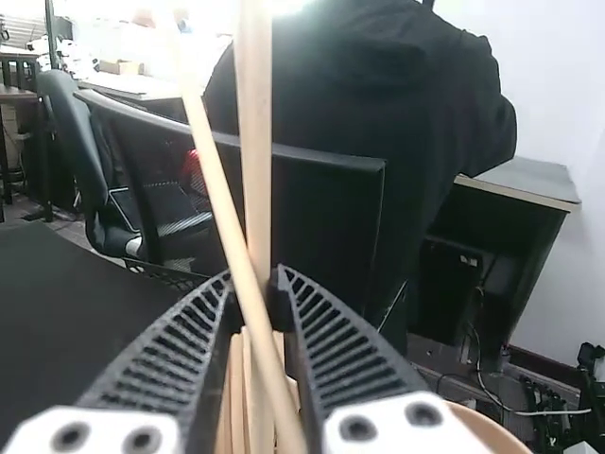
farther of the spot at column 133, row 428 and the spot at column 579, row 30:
the spot at column 579, row 30
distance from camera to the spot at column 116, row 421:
74 mm
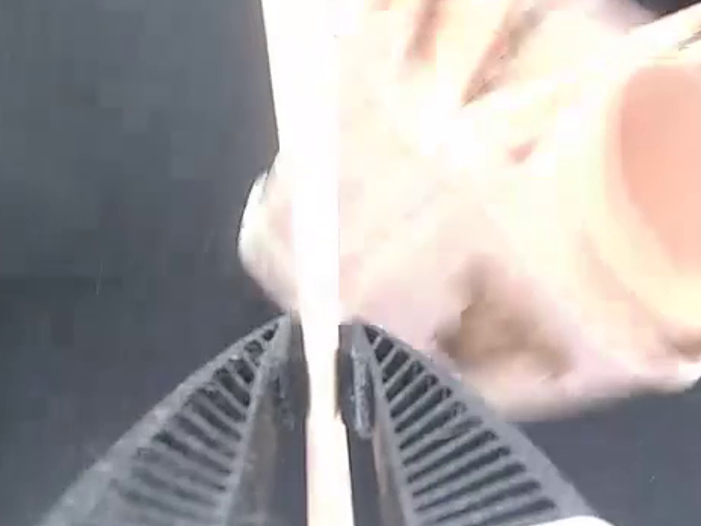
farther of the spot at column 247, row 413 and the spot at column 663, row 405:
the spot at column 663, row 405
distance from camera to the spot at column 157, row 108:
340 mm
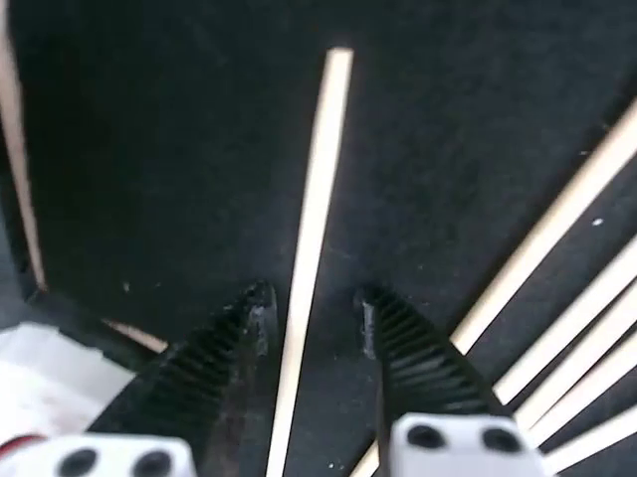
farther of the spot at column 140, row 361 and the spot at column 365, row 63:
the spot at column 140, row 361
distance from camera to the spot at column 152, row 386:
89 mm
